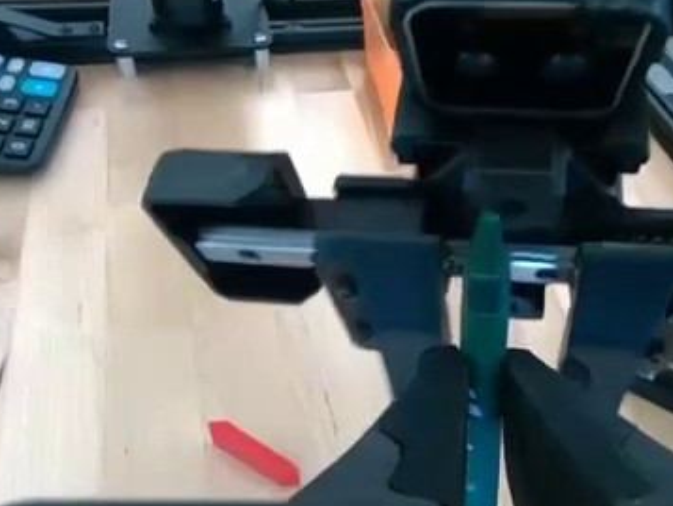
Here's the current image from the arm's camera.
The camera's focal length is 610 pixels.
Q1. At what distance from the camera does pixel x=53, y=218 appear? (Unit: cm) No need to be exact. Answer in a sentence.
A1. I'd say 42 centimeters.

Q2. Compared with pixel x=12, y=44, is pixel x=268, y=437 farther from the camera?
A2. no

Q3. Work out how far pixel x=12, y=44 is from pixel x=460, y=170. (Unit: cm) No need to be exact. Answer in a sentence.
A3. They're about 48 centimeters apart.

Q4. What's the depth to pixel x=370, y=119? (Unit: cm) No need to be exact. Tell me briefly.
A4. Close to 50 centimeters.

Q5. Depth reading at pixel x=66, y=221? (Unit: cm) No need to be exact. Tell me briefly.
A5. Approximately 42 centimeters.

